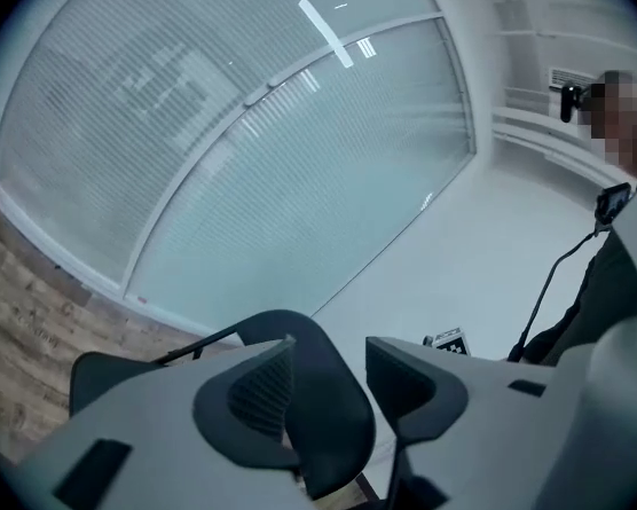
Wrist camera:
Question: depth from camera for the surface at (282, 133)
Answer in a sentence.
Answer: From the viewpoint of this photo, the surface at (282, 133) is 24.0 inches away.

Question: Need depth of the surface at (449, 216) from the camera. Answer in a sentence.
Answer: The camera is separated from the surface at (449, 216) by 38.5 inches.

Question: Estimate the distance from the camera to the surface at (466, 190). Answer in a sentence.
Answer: In this image, the depth of the surface at (466, 190) is roughly 37.4 inches.

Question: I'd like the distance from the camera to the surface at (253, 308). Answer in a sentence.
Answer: The z-distance from the camera to the surface at (253, 308) is 40.7 inches.

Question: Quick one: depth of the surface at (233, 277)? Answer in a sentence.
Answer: The distance from the camera to the surface at (233, 277) comes out to 34.1 inches.

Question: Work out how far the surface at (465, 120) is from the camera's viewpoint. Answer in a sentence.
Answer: The picture puts the surface at (465, 120) at a depth of 31.9 inches.

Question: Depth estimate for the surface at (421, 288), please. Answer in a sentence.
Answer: The depth of the surface at (421, 288) is 37.6 inches.

